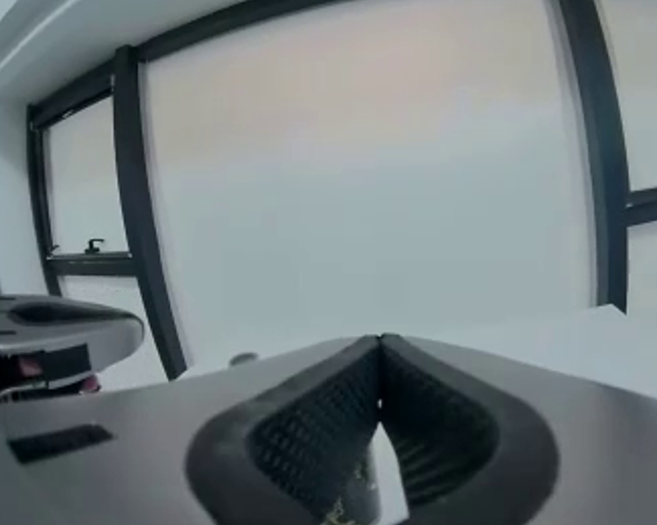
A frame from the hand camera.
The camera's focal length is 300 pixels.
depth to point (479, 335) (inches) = 25
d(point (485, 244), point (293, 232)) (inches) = 26
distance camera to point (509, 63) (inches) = 28
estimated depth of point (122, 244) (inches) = 56
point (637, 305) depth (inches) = 32
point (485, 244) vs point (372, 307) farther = point (372, 307)
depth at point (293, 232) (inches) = 43
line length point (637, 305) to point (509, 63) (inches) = 39
